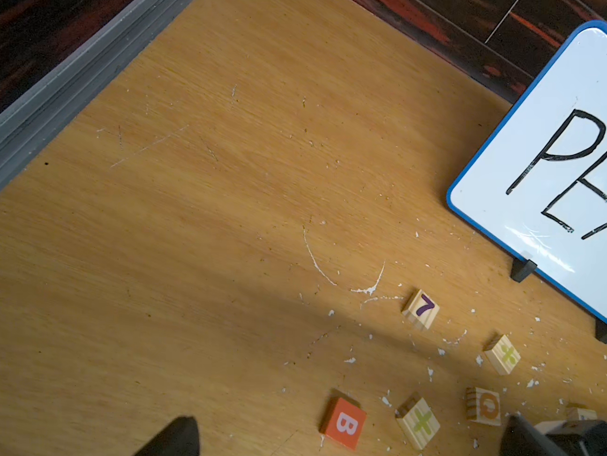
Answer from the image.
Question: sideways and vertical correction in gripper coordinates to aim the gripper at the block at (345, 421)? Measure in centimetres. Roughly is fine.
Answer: 1 to the right / 15 down

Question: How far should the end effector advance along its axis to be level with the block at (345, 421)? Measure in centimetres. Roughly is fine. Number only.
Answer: 11

